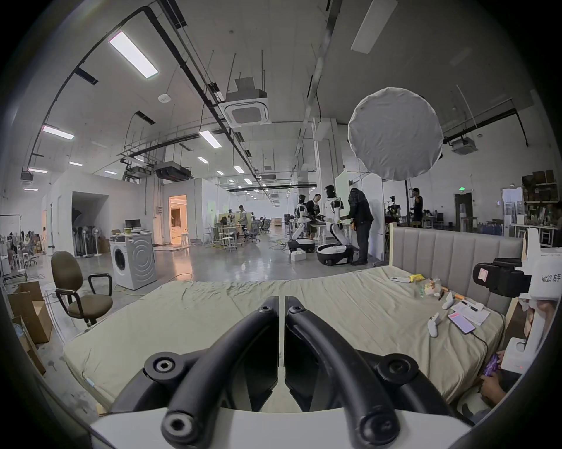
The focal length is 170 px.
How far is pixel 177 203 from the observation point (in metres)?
6.789

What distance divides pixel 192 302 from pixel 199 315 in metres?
0.178

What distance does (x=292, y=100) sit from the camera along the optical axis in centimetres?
492.5

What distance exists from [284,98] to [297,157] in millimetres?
3402

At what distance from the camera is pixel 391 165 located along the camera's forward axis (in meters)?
1.208

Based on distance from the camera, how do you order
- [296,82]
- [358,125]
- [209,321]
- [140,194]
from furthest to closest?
[140,194]
[296,82]
[358,125]
[209,321]

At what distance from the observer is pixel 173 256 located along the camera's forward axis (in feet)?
14.643

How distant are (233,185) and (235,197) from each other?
753 millimetres

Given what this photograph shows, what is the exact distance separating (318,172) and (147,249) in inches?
236.13

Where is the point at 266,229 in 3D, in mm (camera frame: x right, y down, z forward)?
(-645, 195, 7354)

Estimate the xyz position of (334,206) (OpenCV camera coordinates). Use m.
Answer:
(0.997, -0.358, 3.023)

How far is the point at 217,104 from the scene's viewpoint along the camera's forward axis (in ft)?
8.988

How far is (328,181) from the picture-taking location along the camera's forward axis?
6025 mm

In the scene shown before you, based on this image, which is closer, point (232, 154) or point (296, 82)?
point (296, 82)

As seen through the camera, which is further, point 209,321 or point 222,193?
point 222,193

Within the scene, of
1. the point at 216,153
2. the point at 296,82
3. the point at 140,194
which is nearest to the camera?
the point at 296,82

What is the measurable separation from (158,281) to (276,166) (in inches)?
301.19

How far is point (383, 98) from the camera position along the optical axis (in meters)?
0.842

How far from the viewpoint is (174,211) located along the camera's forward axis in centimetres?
679.6

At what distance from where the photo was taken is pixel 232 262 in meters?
3.854

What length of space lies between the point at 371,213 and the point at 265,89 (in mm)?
5012

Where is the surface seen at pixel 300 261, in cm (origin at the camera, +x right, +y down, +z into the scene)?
(41.1, 79.5, 357.7)

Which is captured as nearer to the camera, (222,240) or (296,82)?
(296,82)
